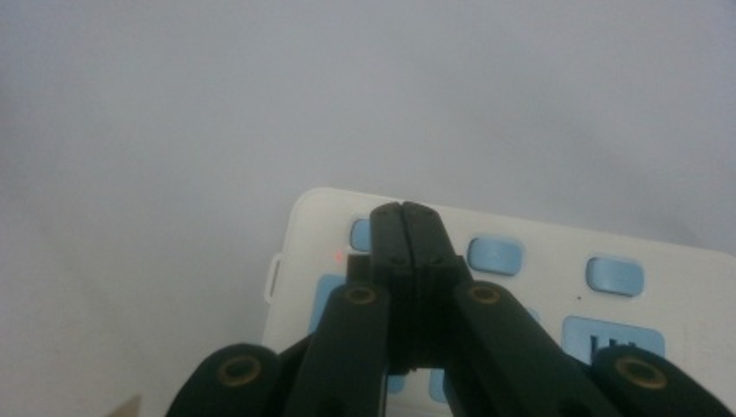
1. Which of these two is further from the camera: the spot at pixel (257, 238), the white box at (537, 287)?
The spot at pixel (257, 238)
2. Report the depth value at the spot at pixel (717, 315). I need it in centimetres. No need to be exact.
Approx. 13 centimetres
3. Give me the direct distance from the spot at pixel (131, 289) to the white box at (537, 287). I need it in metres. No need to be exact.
Approx. 0.16 metres
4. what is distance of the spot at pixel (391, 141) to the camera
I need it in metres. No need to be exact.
Approx. 0.18 metres
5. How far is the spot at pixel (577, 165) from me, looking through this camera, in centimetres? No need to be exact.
Approx. 17 centimetres
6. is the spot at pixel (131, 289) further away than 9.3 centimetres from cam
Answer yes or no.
Yes
